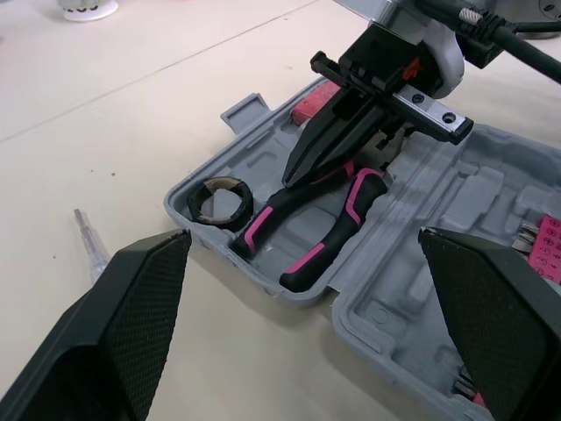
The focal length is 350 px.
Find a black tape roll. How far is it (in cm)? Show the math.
Pixel: (207, 188)
Edges: (191, 193), (252, 210)
Size in the image = √((252 - 191)² + (210 - 193)²) = 63 px
Actual size ≈ 4.3 cm
Distance = focal length · actual size / size in the image = 350 · 4.3 / 63 = 23.9 cm
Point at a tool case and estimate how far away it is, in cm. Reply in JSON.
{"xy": [492, 183], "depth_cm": 22.3}
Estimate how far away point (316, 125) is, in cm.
21.5
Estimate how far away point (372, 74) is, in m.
0.181
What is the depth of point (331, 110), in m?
0.211
